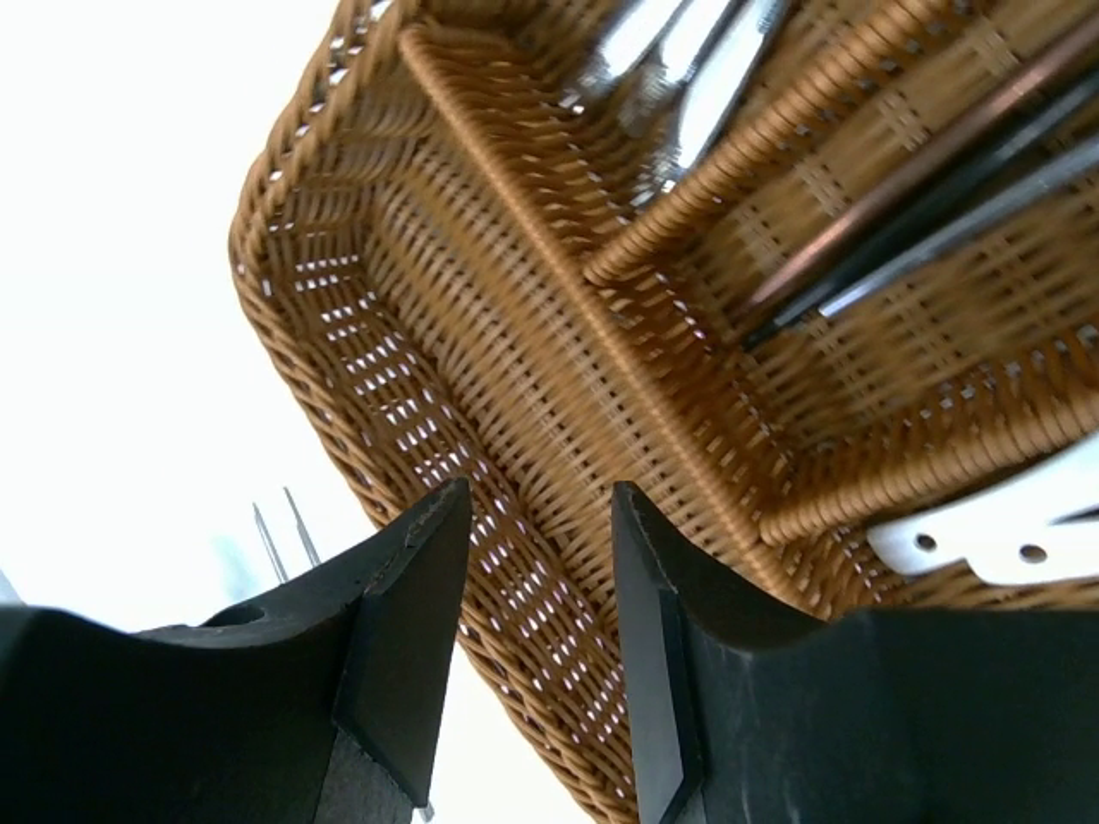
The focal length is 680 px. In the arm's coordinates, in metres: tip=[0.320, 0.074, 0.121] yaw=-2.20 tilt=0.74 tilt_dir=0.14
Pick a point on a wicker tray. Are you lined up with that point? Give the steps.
Wicker tray: at (464, 308)
Where the gripper would land, going straight down: (633, 426)
Gap right in the image: about -0.100 m
Gap up in the image: about 0.013 m
Image right, in the arm's axes = (cos(yaw), sin(yaw)) = (cos(-2.20), sin(-2.20)) = (-0.589, -0.808)
Image up, in the arm's axes = (-sin(yaw), cos(yaw)) = (0.808, -0.589)
Move = gap right * image right + gap up * image up = -0.100 * (-0.589, -0.808) + 0.013 * (0.808, -0.589) = (0.069, 0.073) m
Goal = tip + move = (0.320, 0.074) + (0.069, 0.073) = (0.389, 0.147) m
Length of the move = sqrt(0.069^2 + 0.073^2) = 0.100 m
Lined up (within 0.02 m)? 0.100 >= 0.02, so no
